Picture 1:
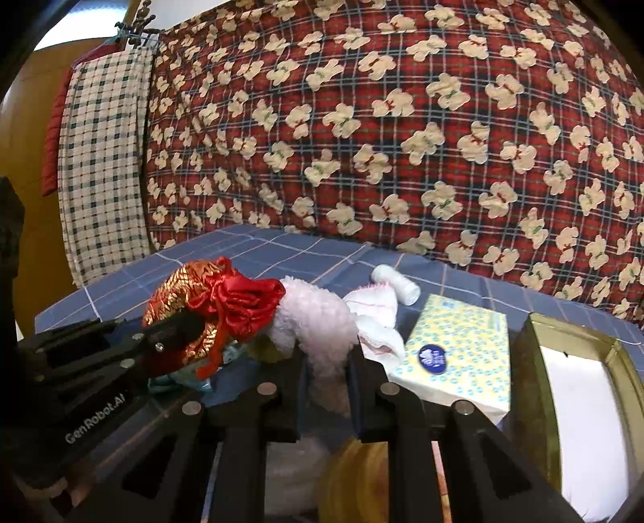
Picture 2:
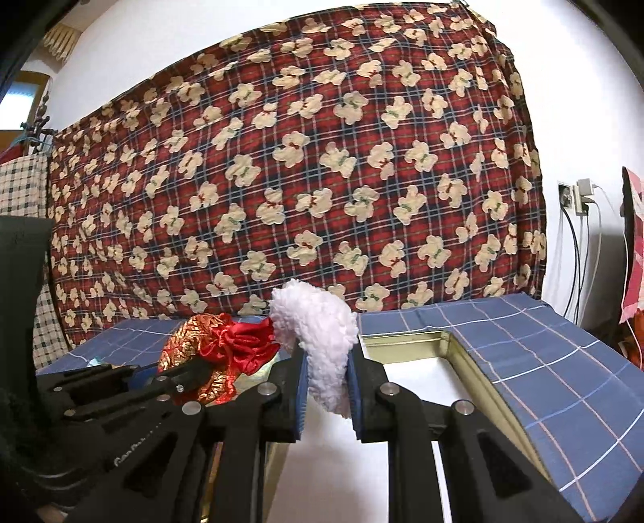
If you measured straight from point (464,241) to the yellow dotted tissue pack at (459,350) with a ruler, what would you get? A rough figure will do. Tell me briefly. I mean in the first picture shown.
33cm

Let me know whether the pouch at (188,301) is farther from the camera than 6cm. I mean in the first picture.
yes

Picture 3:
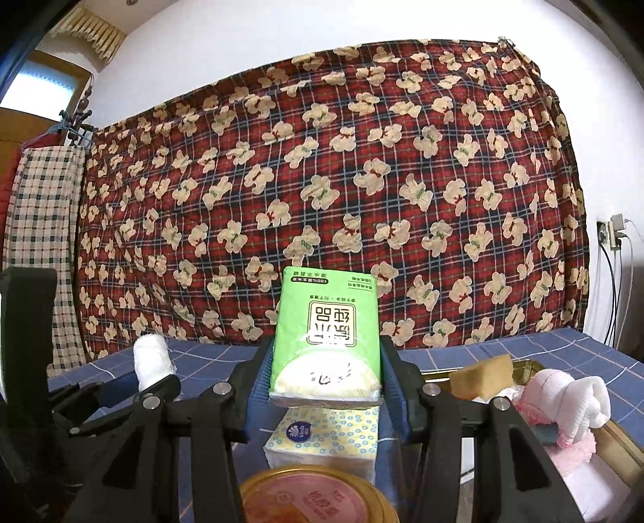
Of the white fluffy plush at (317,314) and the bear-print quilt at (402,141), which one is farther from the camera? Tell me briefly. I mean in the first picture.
The bear-print quilt is the farther one.

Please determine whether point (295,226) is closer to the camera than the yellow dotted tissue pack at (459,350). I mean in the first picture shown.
no

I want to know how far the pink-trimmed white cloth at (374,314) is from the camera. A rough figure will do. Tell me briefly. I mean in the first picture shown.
Maybe 18cm.

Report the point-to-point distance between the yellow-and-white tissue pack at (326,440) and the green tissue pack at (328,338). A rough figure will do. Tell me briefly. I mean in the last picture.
Around 13cm.

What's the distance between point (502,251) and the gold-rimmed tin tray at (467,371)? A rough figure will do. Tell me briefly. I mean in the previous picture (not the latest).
That's roughly 41cm.

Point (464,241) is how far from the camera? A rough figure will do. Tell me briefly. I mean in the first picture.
Somewhere near 42cm.

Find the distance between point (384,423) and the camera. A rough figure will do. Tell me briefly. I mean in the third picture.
It's roughly 26cm from the lens.

